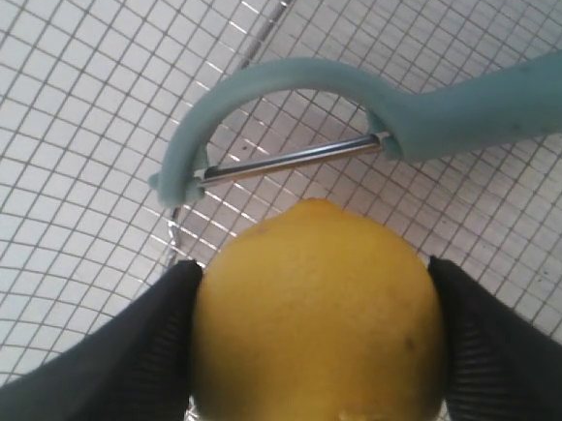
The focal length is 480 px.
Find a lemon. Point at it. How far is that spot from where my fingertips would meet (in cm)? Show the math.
Where the fingertips would meet: pixel (315, 294), depth: about 12.0 cm
Lemon: pixel (317, 315), depth: about 9.0 cm
Forward = object depth - fingertip depth = 9.0 - 12.0 = -3.0 cm
Right of the fingertips: about 0.0 cm
Down from the fingertips: about -0.4 cm
Straight-line distance = sqrt(forward^2 + right^2 + down^2) = sqrt((-3.0)^2 + 0.0^2 + (-0.4)^2) = 3.0 cm
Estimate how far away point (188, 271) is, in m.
0.107
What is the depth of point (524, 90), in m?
0.116
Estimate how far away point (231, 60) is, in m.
0.138
